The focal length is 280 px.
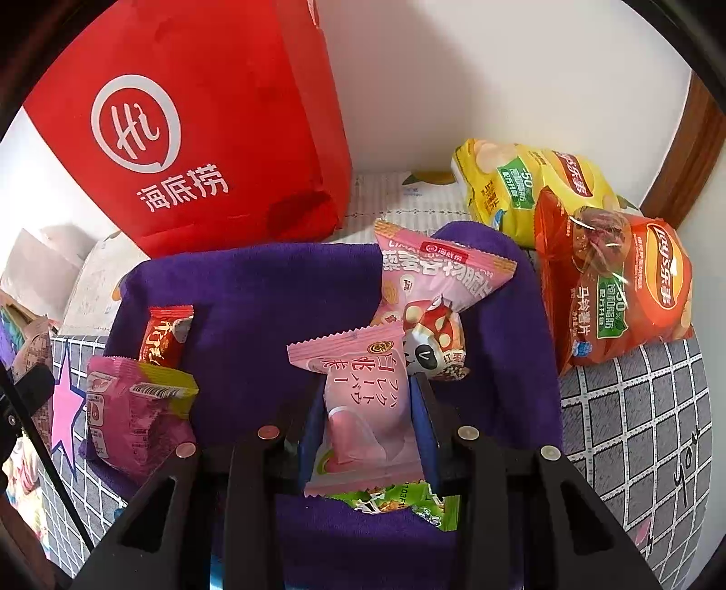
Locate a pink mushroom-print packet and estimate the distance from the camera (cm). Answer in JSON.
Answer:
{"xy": [431, 290], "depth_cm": 13.5}

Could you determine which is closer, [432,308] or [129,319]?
[432,308]

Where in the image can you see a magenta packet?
(131, 408)

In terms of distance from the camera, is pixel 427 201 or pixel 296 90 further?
pixel 427 201

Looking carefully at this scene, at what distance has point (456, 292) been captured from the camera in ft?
0.44

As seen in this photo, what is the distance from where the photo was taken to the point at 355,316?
0.18m

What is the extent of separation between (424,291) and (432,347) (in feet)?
0.09

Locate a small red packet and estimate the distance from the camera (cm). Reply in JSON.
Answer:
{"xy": [166, 335], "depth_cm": 17.6}

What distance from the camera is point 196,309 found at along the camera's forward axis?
0.659ft

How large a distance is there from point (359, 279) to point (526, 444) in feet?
0.46

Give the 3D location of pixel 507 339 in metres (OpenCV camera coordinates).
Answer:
(0.078, 0.017, 0.142)

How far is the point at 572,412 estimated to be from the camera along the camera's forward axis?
0.456 feet

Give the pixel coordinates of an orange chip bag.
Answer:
(618, 285)

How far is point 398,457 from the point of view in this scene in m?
0.10

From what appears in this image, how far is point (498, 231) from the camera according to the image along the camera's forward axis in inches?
7.08

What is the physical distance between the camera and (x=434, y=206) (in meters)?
0.24

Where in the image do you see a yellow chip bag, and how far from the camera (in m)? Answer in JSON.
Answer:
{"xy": [521, 190], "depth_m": 0.169}

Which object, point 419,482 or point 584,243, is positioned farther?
point 584,243

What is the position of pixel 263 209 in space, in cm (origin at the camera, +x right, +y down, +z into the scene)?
(-7.6, -7.1, 18.3)

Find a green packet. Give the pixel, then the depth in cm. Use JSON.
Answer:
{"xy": [398, 499], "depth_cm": 10.2}

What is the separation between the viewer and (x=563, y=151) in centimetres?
22.9

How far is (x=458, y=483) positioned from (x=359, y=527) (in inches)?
4.08

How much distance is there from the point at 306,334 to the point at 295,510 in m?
0.12
